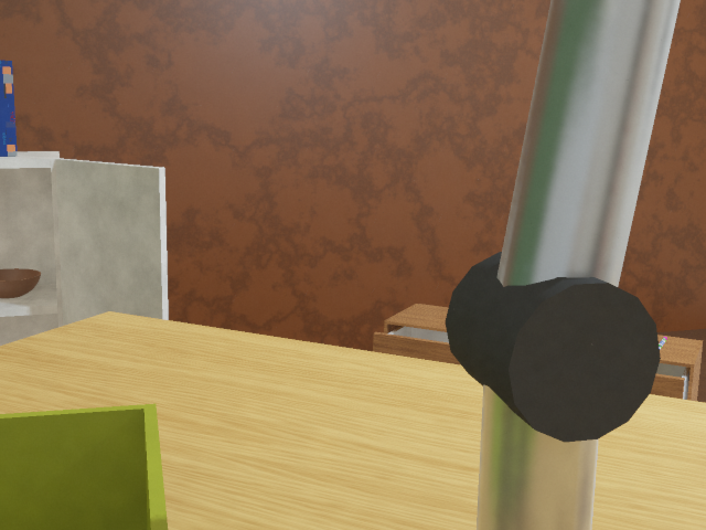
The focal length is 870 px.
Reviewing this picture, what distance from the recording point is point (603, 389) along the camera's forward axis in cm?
34.3

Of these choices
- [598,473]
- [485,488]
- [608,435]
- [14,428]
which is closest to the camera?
[485,488]

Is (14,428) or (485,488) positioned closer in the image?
(485,488)

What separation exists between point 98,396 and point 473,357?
1.432 ft

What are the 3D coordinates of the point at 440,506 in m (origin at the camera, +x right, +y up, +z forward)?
(0.054, -0.148, 0.535)

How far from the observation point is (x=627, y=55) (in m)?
0.330

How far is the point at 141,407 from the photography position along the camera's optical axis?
0.481 m

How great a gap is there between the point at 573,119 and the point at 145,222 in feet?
4.259

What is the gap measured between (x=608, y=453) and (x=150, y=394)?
1.196 feet

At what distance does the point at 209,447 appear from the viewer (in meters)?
0.616

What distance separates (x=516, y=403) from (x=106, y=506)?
26.4 centimetres

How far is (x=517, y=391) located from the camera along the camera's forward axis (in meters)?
0.334

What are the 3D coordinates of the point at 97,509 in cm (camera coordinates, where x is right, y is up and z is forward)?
(-14.2, -13.6, 48.5)

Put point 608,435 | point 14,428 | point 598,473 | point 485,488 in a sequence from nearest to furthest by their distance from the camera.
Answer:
point 485,488
point 14,428
point 598,473
point 608,435

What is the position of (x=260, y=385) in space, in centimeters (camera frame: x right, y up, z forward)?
(-7.9, -10.4, 74.8)

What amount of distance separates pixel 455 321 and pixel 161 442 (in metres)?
0.316

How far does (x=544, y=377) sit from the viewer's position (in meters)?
0.336

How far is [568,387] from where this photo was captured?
339 mm

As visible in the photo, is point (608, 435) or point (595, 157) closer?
point (595, 157)

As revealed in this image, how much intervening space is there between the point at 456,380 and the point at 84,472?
37.9 cm

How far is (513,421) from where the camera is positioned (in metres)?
0.359

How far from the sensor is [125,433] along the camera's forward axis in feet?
1.577

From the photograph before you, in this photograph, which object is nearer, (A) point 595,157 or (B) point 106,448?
(A) point 595,157
